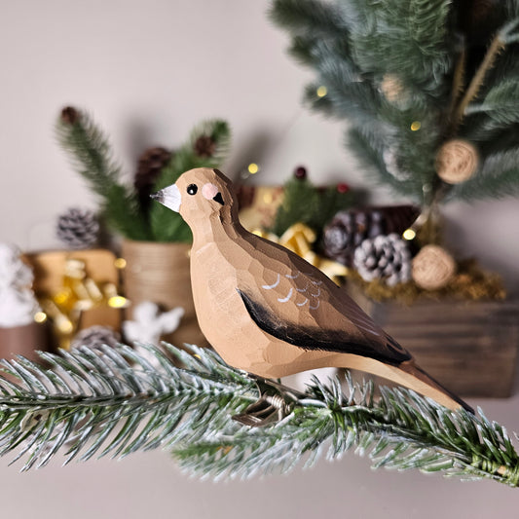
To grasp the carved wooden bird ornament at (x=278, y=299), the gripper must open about 4.8 centimeters.
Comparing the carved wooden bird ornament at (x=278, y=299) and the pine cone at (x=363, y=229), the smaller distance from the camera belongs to the carved wooden bird ornament.
